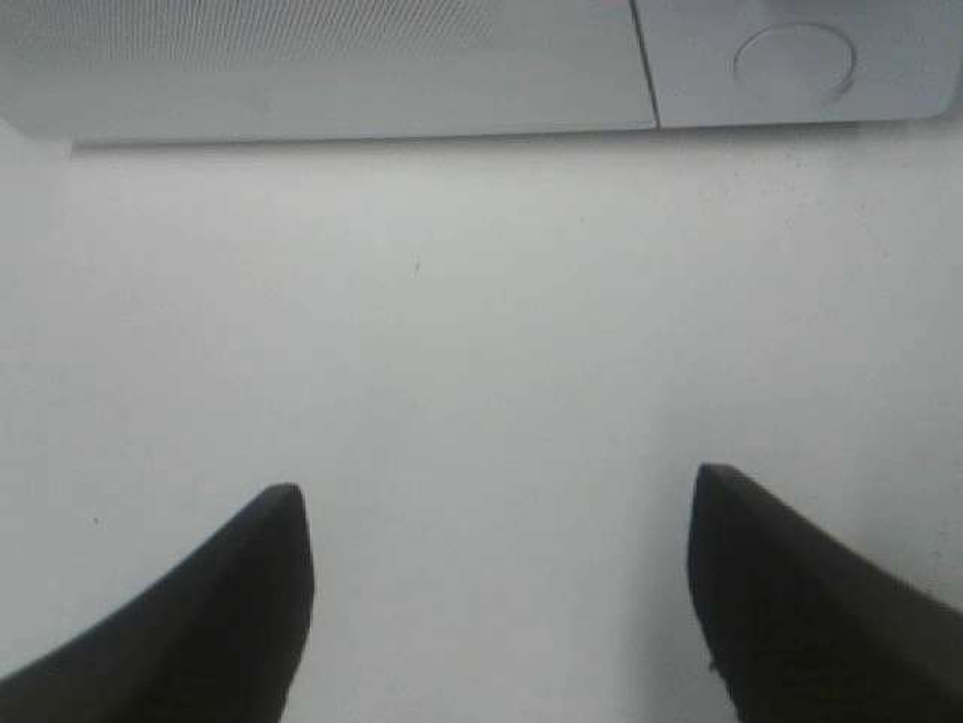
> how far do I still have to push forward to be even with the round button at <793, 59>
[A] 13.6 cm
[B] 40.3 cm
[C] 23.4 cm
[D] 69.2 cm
[A] 13.6 cm
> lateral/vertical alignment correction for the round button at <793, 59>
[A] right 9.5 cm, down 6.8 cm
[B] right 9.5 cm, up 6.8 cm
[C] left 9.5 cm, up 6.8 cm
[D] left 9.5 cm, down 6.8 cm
[B] right 9.5 cm, up 6.8 cm
